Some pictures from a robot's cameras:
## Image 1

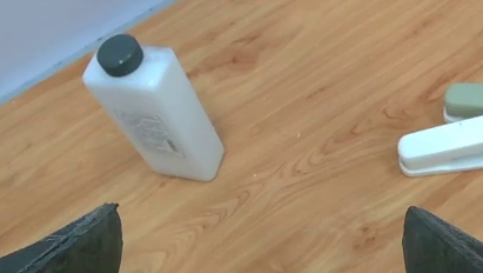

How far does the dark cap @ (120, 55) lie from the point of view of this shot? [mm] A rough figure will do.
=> Close to 414 mm.
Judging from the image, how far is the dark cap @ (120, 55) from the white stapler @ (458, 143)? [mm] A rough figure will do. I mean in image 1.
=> The distance is about 297 mm.
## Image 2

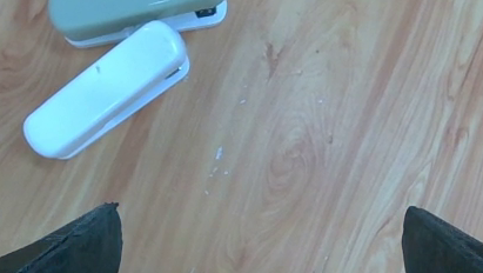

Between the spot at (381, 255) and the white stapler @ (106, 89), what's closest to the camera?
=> Closer: the white stapler @ (106, 89)
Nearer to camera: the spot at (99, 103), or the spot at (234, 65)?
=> The spot at (99, 103) is closer.
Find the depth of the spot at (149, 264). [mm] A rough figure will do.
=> The spot at (149, 264) sits about 326 mm away.
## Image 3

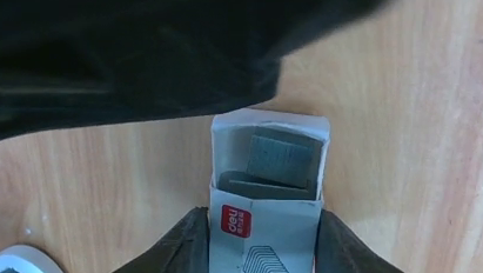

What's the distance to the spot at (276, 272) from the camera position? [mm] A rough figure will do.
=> About 136 mm.
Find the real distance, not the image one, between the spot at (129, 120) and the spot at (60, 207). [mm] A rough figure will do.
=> It comes to 99 mm.
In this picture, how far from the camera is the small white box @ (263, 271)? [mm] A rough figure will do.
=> About 136 mm from the camera.
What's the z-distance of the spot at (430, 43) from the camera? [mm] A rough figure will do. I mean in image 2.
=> 363 mm from the camera.
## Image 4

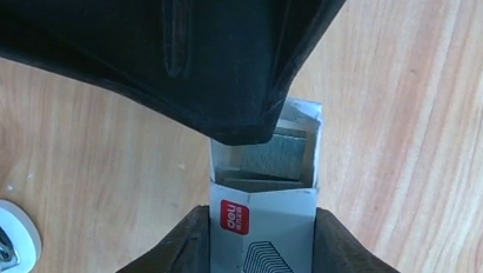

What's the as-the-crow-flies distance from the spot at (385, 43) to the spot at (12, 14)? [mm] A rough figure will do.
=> approx 124 mm
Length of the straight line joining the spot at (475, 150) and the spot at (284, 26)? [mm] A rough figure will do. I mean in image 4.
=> 122 mm
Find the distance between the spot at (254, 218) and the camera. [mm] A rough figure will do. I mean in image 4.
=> The depth is 128 mm.
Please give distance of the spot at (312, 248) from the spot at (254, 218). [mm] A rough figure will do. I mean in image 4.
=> Roughly 18 mm in a straight line.
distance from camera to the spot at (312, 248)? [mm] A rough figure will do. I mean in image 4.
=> Depth: 132 mm.
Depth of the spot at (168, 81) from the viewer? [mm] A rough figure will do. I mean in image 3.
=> Estimated at 74 mm.
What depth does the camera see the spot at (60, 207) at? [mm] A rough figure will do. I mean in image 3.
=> It's about 164 mm away.
